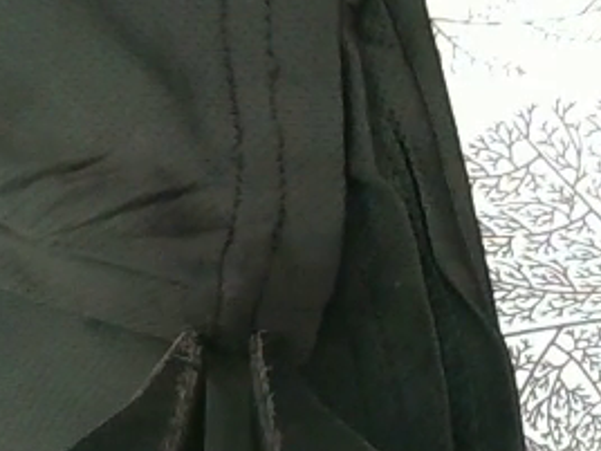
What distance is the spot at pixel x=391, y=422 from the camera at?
Somewhere near 161 mm.
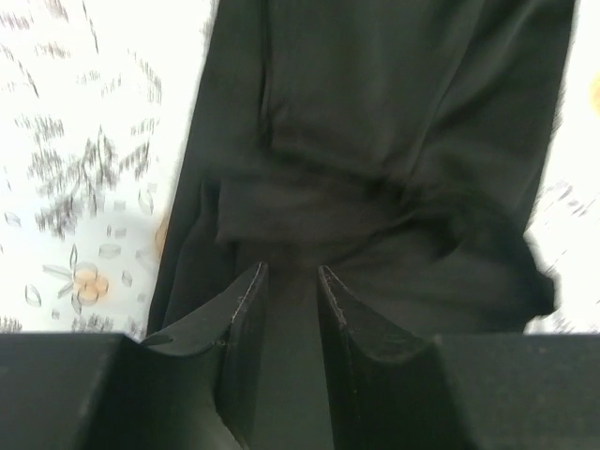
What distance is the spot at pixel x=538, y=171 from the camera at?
Somewhere near 226 mm.
